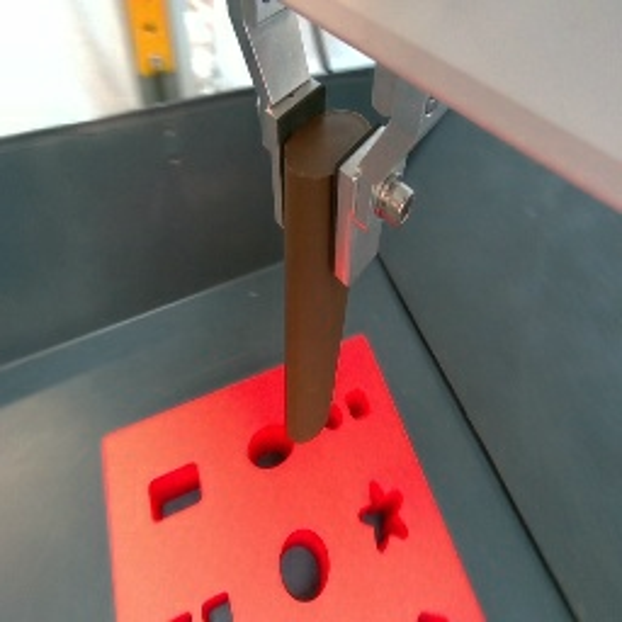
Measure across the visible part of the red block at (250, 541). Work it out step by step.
Real size ≈ 22.9 cm
Opposite edges: (116, 593), (424, 475)
Size in the image = √((424 − 116)² + (593 − 475)²) = 330 px
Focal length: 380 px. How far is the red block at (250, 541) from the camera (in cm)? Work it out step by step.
Distance from the camera = focal length × real size / size in the image = 380 × 22.9 / 330 = 26.4 cm
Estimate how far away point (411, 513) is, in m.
0.287
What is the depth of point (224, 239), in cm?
40.0
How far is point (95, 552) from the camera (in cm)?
29.5
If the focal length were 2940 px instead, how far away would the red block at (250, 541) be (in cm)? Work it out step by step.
Distance from the camera = focal length × real size / size in the image = 2940 × 22.9 / 330 = 204.0 cm
